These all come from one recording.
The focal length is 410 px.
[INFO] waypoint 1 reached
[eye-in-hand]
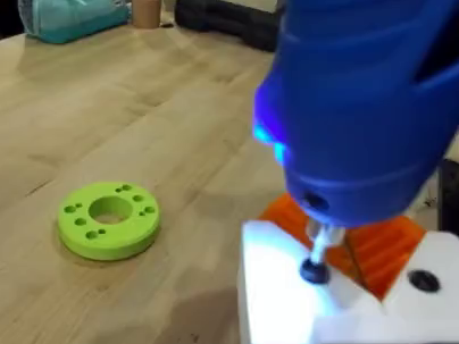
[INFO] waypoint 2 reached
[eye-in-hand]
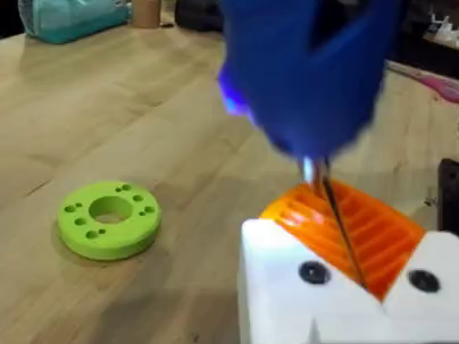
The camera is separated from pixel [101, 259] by 339 millimeters.
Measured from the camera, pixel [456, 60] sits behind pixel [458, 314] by 1600 millimeters.
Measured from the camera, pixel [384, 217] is 141 millimeters away.
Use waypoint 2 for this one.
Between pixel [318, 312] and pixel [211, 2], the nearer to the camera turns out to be pixel [318, 312].
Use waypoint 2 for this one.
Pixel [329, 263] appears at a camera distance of 120 millimeters.
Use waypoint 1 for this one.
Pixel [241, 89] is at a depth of 654 millimeters.
